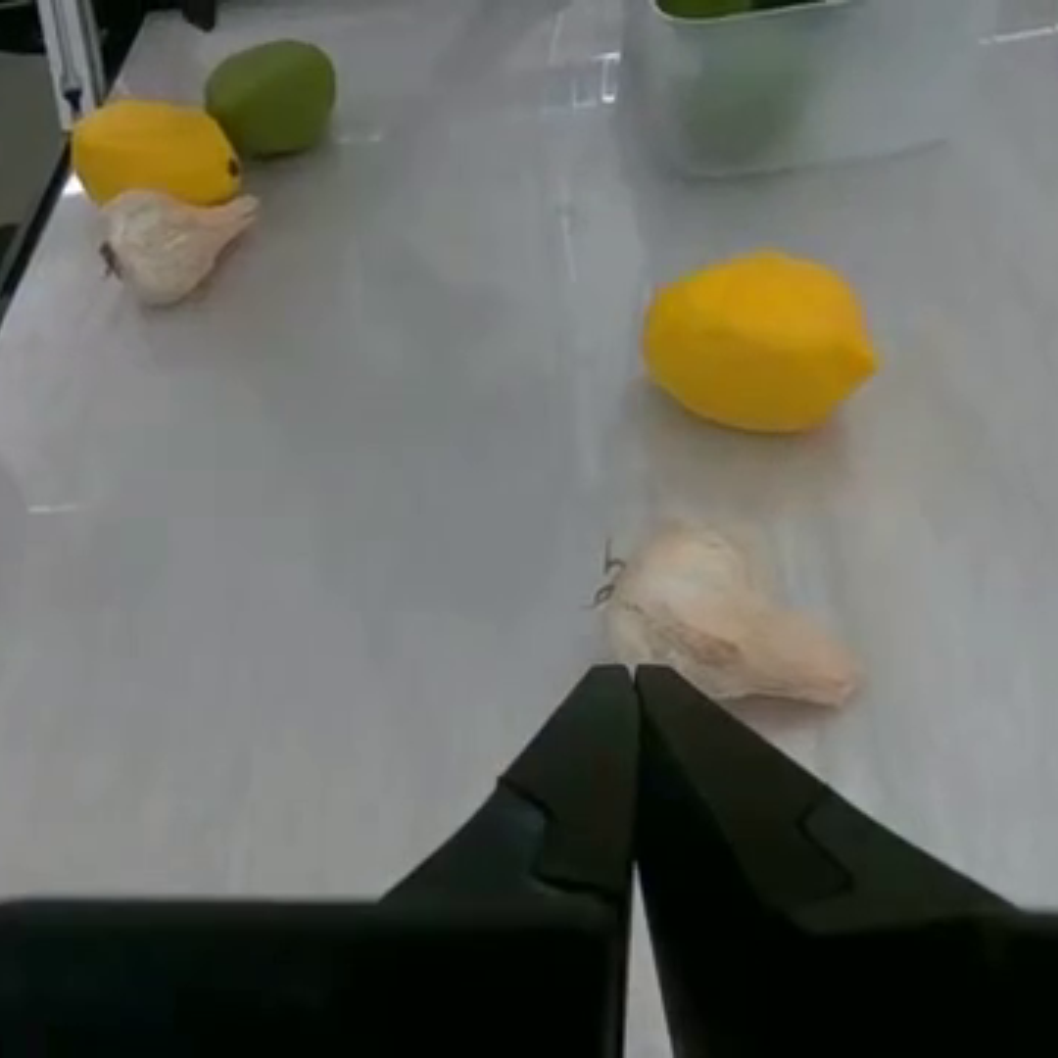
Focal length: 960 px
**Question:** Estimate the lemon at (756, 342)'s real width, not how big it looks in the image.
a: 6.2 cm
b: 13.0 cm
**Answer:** a: 6.2 cm

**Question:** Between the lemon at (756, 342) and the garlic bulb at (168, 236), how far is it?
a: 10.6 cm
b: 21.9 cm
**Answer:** b: 21.9 cm

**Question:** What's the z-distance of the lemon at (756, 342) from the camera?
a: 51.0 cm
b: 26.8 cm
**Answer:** b: 26.8 cm

